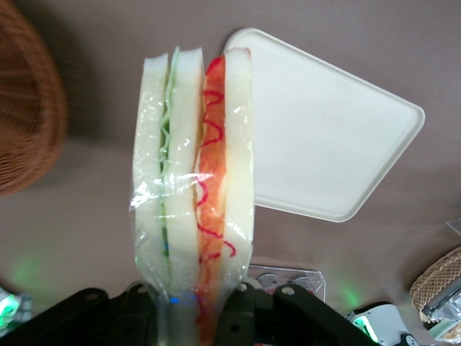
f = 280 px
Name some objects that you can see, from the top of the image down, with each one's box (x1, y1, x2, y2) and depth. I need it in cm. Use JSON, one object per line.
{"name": "brown wicker basket", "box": [0, 0, 67, 195], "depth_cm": 35.6}
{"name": "white tray", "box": [225, 28, 424, 222], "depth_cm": 47.7}
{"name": "beige woven basket", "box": [410, 247, 461, 323], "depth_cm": 74.7}
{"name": "clear plastic container", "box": [248, 264, 326, 301], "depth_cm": 66.6}

